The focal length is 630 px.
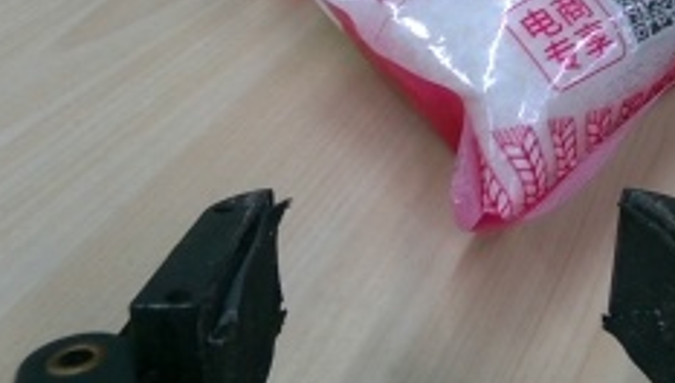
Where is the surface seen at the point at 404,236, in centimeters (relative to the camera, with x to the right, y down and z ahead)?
(1.7, 1.1, 16.1)

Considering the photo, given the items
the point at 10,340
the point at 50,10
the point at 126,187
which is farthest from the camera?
the point at 50,10

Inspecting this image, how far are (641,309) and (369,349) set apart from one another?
0.067 m

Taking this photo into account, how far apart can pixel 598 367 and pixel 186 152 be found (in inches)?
4.75

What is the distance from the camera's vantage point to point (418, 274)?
6.04 inches

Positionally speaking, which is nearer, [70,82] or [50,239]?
[50,239]

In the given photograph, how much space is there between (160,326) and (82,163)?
121 millimetres

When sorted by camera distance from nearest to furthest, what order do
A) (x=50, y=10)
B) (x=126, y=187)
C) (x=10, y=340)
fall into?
1. (x=10, y=340)
2. (x=126, y=187)
3. (x=50, y=10)

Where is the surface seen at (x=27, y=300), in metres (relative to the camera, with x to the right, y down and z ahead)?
(-0.070, 0.025, 0.150)

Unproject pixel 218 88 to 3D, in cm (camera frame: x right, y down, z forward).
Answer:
(-3.6, -3.2, 19.9)

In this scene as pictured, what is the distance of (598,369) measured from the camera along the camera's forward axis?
13.6 centimetres

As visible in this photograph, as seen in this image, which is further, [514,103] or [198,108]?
[198,108]

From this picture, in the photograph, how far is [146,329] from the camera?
2.75 inches

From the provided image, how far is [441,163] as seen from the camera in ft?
0.583

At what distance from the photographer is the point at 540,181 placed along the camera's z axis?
14.5 cm

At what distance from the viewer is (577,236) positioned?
16.0cm

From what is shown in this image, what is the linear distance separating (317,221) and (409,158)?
3.5 cm

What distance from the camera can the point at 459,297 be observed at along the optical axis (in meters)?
0.149

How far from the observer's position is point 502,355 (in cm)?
13.9

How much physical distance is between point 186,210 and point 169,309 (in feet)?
0.330

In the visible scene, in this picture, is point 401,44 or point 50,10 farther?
point 50,10

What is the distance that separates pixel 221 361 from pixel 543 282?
102mm

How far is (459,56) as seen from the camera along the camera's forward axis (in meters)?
0.154
